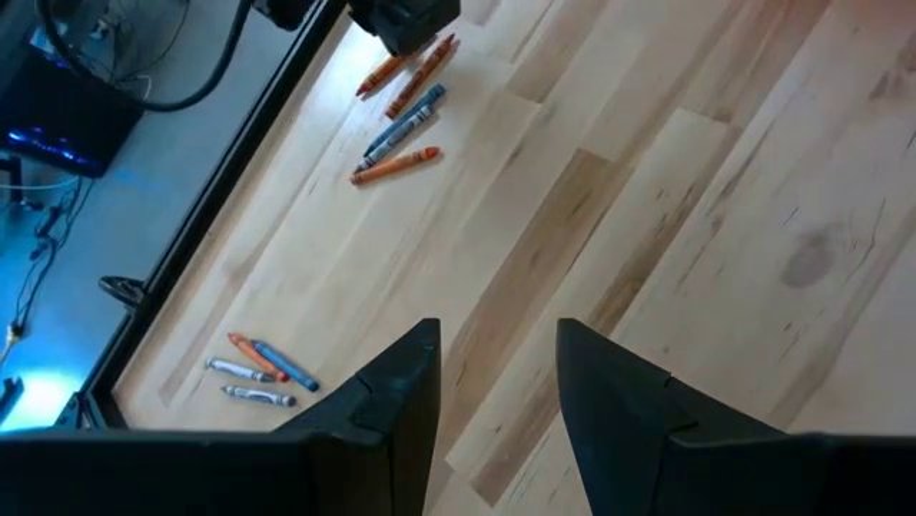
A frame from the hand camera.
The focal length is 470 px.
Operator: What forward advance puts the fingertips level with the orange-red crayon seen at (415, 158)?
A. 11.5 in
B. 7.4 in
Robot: A. 11.5 in
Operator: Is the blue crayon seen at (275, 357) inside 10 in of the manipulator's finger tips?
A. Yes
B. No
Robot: B. No
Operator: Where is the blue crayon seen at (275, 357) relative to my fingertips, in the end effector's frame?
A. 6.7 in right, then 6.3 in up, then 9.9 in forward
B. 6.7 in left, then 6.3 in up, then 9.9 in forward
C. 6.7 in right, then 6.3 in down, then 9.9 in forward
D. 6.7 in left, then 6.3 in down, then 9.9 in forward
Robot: D. 6.7 in left, then 6.3 in down, then 9.9 in forward
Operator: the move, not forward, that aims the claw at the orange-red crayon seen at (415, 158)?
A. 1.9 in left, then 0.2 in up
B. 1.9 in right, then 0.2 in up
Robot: A. 1.9 in left, then 0.2 in up
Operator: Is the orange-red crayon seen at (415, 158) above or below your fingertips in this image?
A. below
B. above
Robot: B. above
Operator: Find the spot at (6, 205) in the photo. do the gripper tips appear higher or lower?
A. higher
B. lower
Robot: B. lower
